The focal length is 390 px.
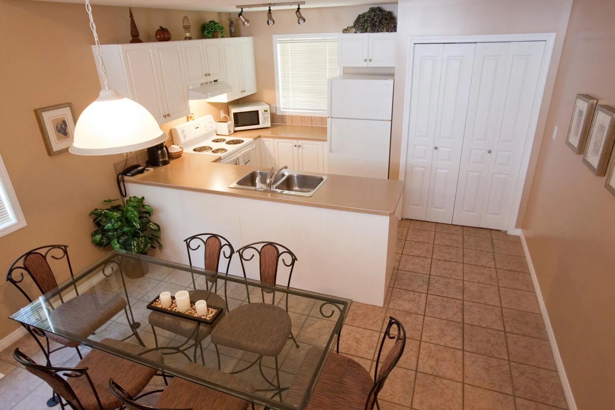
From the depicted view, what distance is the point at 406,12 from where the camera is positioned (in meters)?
3.98

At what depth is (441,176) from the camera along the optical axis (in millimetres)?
4488

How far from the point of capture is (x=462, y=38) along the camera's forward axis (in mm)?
3871

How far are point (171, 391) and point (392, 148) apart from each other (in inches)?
136

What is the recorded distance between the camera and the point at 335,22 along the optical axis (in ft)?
16.3

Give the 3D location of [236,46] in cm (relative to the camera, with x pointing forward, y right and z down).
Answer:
(504, -93, -208)

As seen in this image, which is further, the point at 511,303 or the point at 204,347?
the point at 511,303

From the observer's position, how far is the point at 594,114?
8.23 ft

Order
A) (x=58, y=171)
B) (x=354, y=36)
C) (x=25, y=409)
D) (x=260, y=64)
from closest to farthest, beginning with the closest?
(x=25, y=409) < (x=58, y=171) < (x=354, y=36) < (x=260, y=64)

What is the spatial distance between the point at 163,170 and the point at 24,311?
1.93 m

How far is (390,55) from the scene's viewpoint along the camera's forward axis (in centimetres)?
452

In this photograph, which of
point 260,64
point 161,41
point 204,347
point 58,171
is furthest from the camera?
point 260,64

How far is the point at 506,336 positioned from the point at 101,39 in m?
4.24

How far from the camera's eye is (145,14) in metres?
3.90

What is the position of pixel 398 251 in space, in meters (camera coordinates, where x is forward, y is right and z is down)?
(4.16, 0.98, 0.50)

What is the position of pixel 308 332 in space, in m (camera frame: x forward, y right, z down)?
(2.11, 0.01, 0.70)

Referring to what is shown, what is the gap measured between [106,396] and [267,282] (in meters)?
1.13

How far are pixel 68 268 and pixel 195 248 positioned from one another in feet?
3.63

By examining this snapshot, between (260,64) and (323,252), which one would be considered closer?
(323,252)

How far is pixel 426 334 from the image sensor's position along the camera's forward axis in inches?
120

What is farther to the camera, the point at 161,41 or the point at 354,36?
the point at 354,36

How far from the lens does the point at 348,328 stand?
3.14m

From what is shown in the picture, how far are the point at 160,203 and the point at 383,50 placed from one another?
305cm
